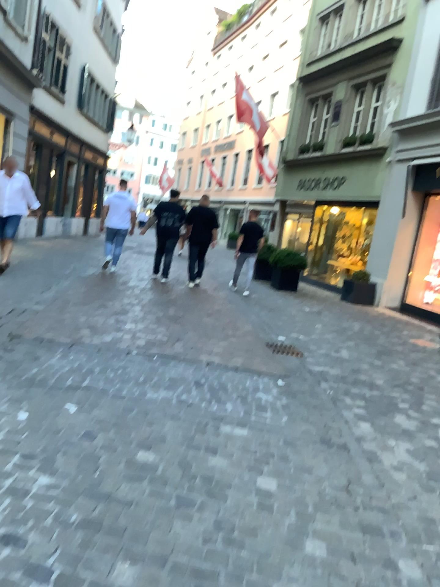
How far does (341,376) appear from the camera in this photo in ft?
16.4

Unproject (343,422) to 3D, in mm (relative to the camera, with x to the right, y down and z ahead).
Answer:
(946, 1023, 3711)

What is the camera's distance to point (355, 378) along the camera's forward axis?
16.4ft

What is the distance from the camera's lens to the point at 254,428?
3.22 metres

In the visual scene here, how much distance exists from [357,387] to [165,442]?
8.29 ft

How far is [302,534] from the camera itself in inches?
84.8

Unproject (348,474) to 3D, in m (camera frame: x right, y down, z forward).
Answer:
(0.75, 1.08, 2.83)

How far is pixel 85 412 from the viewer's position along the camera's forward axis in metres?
2.99

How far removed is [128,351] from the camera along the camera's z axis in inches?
179

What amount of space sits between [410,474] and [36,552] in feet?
7.23

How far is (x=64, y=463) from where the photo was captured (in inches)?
93.0

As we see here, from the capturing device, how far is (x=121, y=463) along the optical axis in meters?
2.45

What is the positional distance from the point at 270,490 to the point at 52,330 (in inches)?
122

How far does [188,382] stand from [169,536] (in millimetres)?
1956

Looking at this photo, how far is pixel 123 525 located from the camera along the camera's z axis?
198cm

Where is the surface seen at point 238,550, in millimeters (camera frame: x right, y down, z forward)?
(77, 1053, 1957)

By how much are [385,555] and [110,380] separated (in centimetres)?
222
